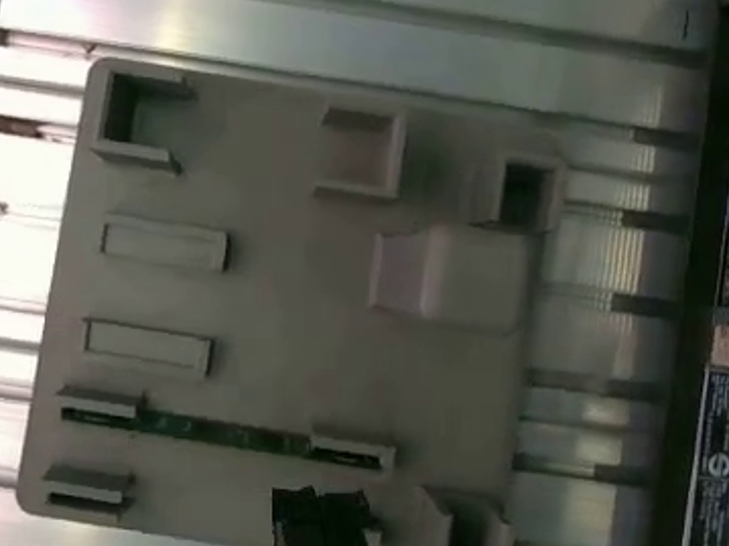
Question: Tell me the distance from the viewpoint to the fixture plate at [273, 333]. Tell me briefly.
Answer: 360 mm.

Question: how far pixel [488, 145] from pixel [102, 250]
Tell me briefly.
Answer: Straight line: 180 mm.

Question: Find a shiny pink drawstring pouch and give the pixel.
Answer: I can't find the shiny pink drawstring pouch in this picture.

